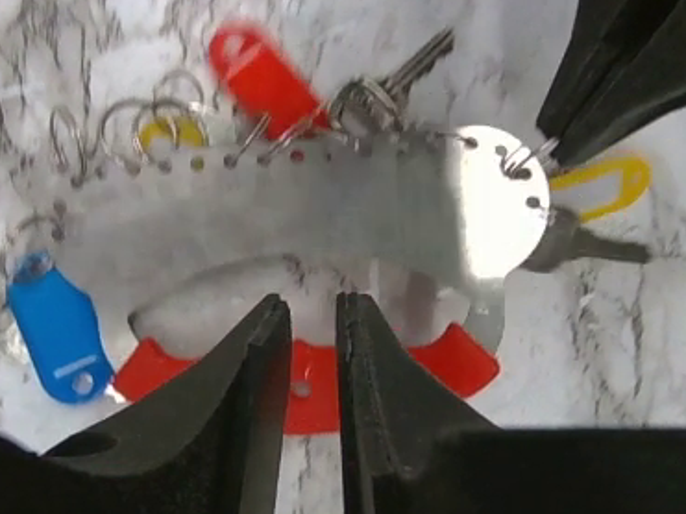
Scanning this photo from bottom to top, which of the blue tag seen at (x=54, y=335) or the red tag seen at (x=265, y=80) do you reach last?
the red tag
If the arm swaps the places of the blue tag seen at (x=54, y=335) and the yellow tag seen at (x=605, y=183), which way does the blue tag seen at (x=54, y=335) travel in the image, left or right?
right
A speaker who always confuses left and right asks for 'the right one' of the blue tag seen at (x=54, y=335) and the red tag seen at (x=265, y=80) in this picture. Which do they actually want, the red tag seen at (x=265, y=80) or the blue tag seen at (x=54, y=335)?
the blue tag
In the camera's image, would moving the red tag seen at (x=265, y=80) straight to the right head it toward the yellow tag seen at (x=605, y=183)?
yes
